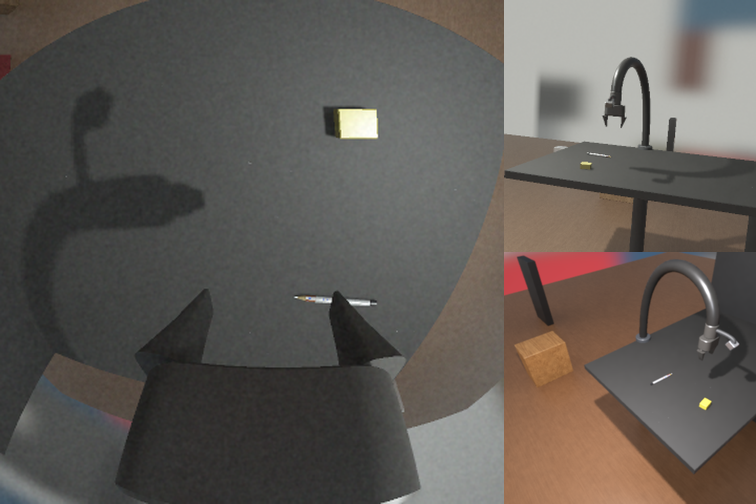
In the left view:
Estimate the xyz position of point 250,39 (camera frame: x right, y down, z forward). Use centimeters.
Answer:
(-0.7, -20.9, 17.1)

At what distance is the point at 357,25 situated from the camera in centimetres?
14.7

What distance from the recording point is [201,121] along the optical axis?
221 millimetres

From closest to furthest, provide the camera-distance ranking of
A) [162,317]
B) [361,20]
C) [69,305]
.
[361,20], [162,317], [69,305]

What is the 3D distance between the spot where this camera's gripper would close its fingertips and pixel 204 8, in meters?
0.285

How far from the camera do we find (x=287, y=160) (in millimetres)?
236

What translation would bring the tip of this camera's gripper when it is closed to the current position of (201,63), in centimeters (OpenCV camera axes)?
(-6.5, -21.6, 6.9)

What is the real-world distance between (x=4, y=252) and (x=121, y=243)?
1.365ft

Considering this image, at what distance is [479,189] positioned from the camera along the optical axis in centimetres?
21.4

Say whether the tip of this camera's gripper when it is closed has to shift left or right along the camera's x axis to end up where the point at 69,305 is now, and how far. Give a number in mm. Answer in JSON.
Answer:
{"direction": "left", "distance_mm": 409}

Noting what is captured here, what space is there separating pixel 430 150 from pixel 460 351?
8.485ft

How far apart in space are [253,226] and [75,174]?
26.1cm

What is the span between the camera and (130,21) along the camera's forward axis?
0.155 metres

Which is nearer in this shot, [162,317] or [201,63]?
[201,63]

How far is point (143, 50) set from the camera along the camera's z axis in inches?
6.99

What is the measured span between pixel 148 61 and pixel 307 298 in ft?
1.174

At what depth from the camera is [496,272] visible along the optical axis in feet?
3.623

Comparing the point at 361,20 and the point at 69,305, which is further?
the point at 69,305

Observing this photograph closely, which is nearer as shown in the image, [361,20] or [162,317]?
[361,20]

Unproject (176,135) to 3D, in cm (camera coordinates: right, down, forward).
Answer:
(-8.3, -12.5, 23.0)

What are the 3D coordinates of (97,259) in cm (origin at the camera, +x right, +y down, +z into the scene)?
(-24.8, 1.1, 33.0)

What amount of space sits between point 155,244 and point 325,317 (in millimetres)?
273

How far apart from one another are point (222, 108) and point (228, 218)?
4.92 inches

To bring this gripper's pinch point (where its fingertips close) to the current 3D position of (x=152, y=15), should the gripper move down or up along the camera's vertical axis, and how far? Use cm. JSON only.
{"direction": "up", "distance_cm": 28.2}

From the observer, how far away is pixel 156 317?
38.4cm

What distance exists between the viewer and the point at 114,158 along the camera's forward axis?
0.246 metres

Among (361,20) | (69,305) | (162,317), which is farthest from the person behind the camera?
(69,305)
